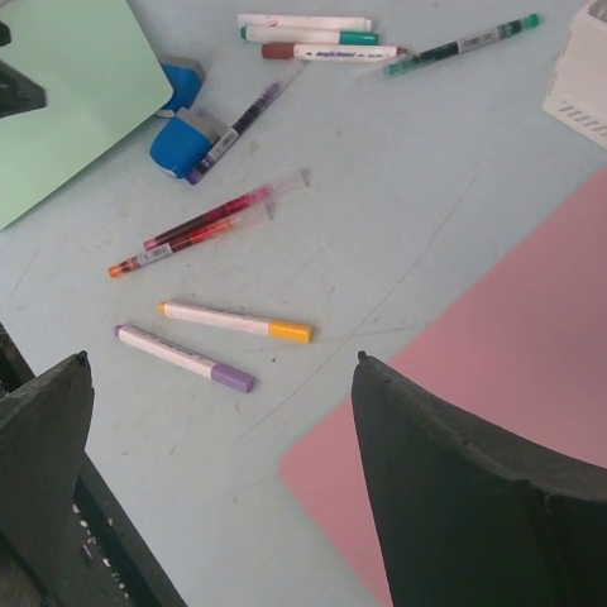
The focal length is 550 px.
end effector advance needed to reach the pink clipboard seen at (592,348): 10.9 centimetres
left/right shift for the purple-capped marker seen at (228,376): right 0.3 centimetres
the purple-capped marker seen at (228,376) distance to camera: 39.8 centimetres
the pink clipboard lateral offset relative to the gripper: right 23.0 centimetres
